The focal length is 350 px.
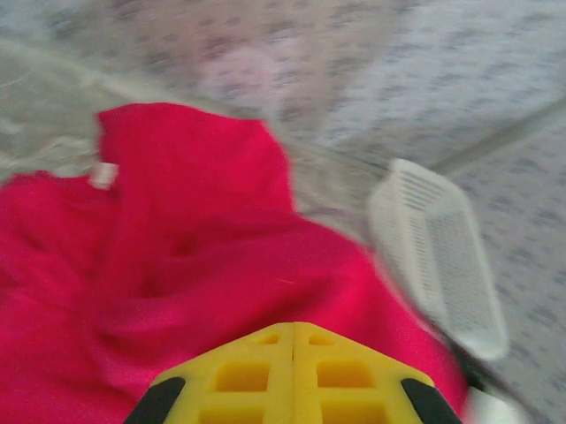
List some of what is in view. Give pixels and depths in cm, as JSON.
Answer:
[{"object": "shirt", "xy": [301, 274], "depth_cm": 24.0}]

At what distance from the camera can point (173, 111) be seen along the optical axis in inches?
18.83

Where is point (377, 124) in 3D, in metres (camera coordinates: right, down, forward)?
(0.174, -0.170, 0.672)

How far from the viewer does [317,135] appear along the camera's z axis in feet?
2.237

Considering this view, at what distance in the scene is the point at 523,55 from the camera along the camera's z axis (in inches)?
21.24

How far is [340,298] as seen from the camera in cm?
22.9

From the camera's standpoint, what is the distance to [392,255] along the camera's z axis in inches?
23.84

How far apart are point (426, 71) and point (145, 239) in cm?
48.8

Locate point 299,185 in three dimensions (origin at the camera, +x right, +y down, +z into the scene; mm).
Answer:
(21, -48, 613)

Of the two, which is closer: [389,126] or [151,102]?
[151,102]

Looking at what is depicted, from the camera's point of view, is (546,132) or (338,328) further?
(546,132)

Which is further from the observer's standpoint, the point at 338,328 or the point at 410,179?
the point at 410,179

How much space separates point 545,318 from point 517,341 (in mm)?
69

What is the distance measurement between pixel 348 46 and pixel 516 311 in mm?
596

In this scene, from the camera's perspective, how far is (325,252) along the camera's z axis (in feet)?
0.802

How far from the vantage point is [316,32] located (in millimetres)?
462

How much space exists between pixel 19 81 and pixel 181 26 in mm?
197

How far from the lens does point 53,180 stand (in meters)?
0.364
